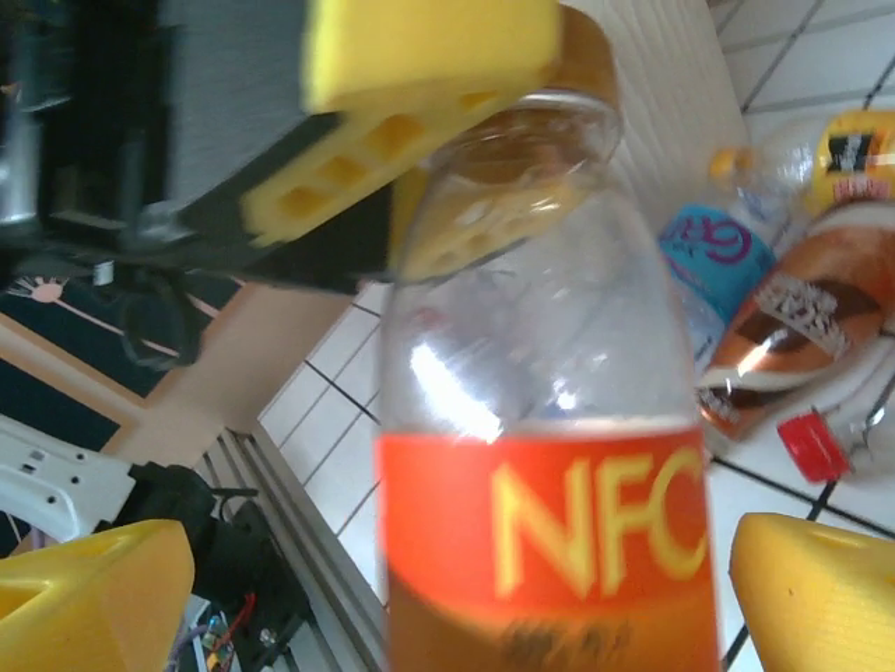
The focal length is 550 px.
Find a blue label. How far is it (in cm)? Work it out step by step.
Pixel: (713, 252)
Endpoints: (688, 284), (744, 227)
Apparent size = √((744 - 688)² + (284 - 227)²) = 80 px
Physical size ≈ 4.4 cm
Distance = focal length · physical size / apparent size = 550 · 4.4 / 80 = 30.2 cm
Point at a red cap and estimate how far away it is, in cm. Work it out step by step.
Pixel: (815, 451)
Endpoints: (794, 417), (833, 479)
Apparent size = √((833 - 794)² + (479 - 417)²) = 73 px
Physical size ≈ 3.0 cm
Distance = focal length · physical size / apparent size = 550 · 3.0 / 73 = 22.6 cm
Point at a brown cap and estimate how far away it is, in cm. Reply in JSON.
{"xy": [585, 69], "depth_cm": 9.3}
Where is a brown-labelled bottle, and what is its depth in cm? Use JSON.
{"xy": [825, 301], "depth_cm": 26.2}
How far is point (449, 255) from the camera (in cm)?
9.2
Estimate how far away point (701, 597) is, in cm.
7.9
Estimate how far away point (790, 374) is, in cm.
27.0
